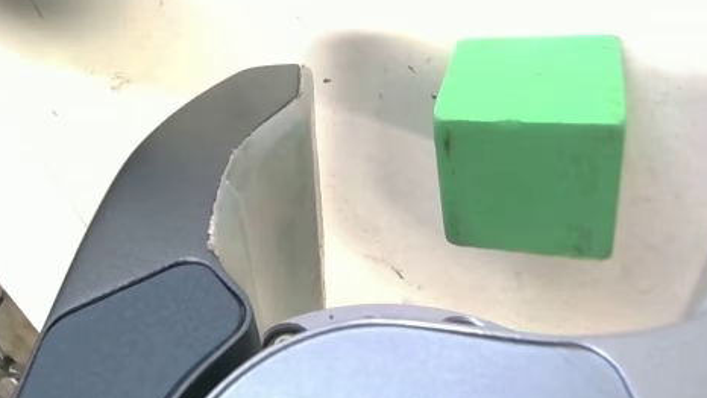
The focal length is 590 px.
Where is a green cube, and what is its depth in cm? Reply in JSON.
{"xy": [530, 149], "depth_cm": 12.8}
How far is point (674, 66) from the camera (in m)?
0.15
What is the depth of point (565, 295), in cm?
20.3
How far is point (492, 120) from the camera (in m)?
0.13
